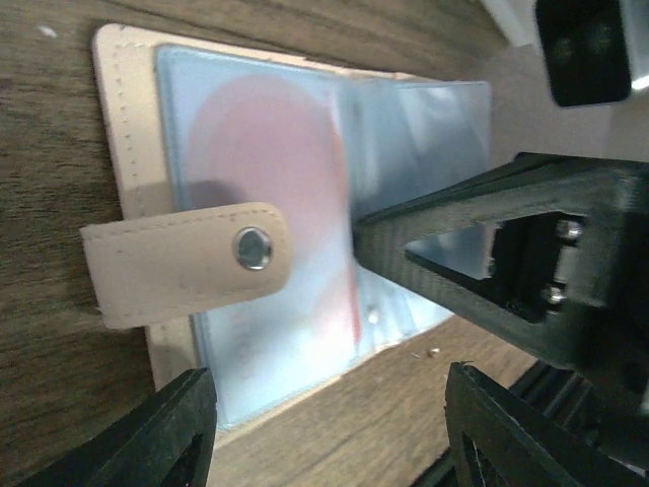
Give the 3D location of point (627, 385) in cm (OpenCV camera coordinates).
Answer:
(8.4, 3.9, 11.1)

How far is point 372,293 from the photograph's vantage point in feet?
0.47

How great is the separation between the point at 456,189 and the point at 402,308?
0.05 meters

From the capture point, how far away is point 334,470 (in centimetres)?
14.2

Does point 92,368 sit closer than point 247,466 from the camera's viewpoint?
Yes

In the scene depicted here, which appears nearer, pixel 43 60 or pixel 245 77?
pixel 43 60

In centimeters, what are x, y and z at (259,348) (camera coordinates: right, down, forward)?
(-1.9, 2.8, 10.9)

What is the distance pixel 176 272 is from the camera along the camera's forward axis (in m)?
0.08

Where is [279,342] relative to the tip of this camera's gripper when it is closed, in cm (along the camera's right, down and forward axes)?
(-1.5, -0.7, 1.9)

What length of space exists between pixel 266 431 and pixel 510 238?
109 millimetres

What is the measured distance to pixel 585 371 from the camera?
12.5 centimetres

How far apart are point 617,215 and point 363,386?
10.1 cm

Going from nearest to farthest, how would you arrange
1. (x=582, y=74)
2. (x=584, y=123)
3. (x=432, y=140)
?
(x=582, y=74)
(x=432, y=140)
(x=584, y=123)

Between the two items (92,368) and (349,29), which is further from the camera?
(349,29)

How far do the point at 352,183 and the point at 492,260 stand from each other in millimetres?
66

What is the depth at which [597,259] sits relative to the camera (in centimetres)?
11.6

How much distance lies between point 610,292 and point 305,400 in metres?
0.10

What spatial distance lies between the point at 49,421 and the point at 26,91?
0.222 feet

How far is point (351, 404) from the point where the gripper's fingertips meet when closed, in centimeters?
5.8

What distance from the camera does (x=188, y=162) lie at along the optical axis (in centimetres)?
9.5

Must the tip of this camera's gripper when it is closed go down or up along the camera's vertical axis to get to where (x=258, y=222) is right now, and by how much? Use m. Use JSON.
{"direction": "up", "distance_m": 0.040}

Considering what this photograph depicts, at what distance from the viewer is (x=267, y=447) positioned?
0.398 ft

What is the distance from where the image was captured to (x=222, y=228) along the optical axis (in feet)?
0.28

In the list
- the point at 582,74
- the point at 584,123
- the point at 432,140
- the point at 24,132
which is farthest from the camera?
the point at 584,123

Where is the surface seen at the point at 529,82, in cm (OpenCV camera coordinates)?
(13.4, -10.9, 26.1)

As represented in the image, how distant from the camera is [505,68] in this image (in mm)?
234

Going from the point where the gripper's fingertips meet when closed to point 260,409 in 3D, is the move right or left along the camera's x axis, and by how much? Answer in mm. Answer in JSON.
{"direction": "left", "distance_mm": 20}
